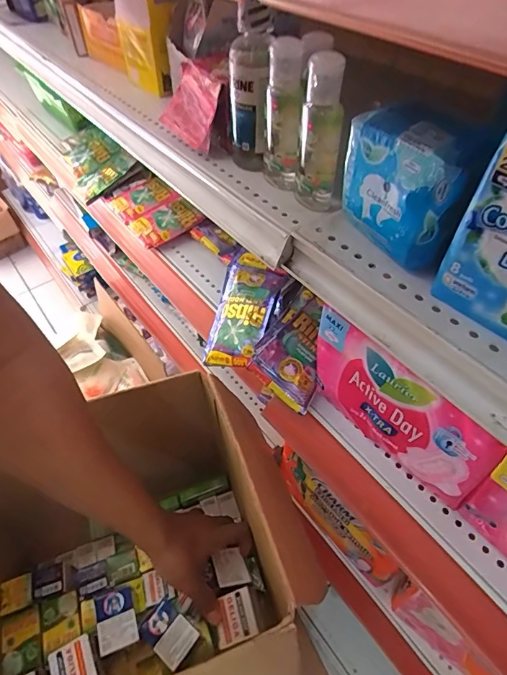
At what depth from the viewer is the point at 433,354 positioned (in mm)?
238

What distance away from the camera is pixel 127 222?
0.606 m

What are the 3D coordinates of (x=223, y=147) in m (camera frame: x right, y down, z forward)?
(-0.028, -0.180, 0.386)

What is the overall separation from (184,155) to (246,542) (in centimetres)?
44.8

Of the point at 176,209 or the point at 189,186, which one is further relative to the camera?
the point at 176,209

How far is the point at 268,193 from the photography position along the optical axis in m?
0.343

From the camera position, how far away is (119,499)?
0.340 meters

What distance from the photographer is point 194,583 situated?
428mm

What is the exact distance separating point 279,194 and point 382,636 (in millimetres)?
561

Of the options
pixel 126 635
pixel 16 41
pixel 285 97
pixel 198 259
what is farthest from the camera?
pixel 16 41

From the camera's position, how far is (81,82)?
52.5 cm

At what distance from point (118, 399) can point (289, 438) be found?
0.615 feet

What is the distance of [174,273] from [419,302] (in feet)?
1.220

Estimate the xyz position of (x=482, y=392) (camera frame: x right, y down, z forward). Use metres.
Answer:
(0.125, 0.030, 0.224)

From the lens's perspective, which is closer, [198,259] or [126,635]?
[126,635]

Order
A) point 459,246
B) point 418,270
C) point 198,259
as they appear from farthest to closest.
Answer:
point 198,259
point 418,270
point 459,246

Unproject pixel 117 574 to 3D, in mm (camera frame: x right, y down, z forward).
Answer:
(-168, 294, 506)

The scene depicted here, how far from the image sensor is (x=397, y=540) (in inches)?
13.92

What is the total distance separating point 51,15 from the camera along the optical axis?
2.304 ft

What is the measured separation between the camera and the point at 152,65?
46.7 centimetres

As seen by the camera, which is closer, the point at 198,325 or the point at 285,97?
the point at 285,97

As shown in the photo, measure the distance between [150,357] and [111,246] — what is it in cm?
26.6

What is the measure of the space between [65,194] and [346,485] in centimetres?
93.9
